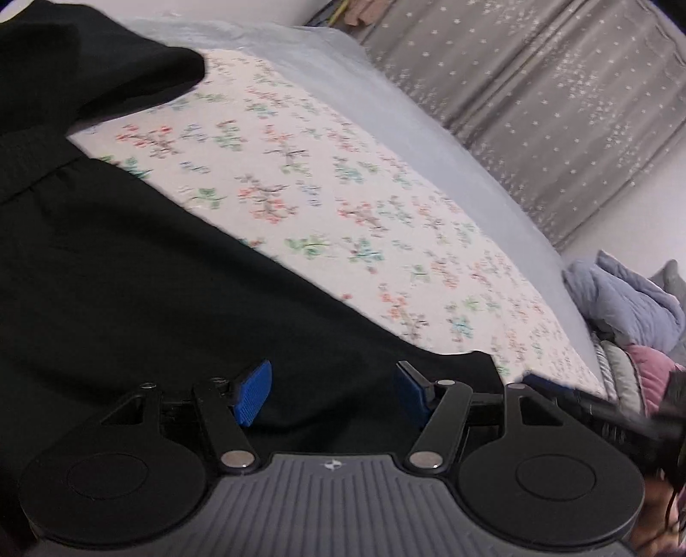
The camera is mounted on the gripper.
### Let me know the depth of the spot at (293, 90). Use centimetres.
36.5 cm

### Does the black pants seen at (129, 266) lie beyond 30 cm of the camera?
no

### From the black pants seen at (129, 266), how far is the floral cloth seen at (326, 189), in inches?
7.2 in

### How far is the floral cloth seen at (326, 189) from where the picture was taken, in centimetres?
26.9 cm

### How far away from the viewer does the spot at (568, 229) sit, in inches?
67.7 in

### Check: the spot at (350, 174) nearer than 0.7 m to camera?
yes

